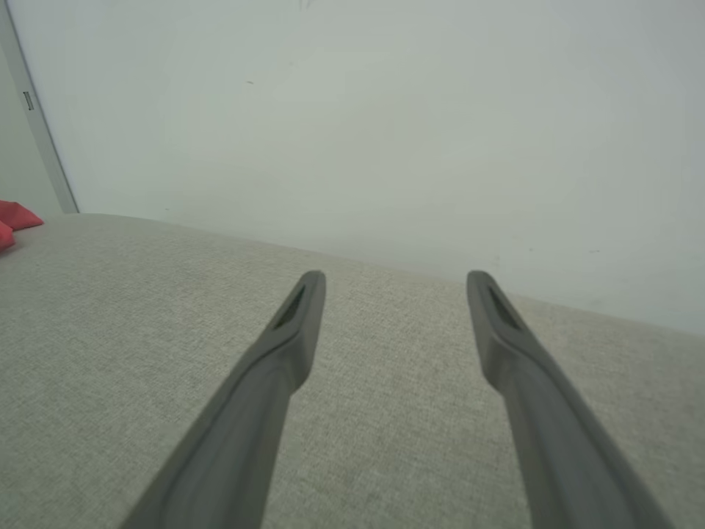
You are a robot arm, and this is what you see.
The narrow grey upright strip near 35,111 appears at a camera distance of 81.6 centimetres.
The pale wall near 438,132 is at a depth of 43.1 centimetres.
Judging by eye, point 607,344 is 21.3 centimetres from the camera.
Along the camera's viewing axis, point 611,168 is 35.5 centimetres out.
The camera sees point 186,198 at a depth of 71.6 centimetres.
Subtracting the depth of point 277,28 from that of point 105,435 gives -30.8 centimetres.
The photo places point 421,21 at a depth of 39.1 centimetres.
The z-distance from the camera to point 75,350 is 23.1 centimetres.
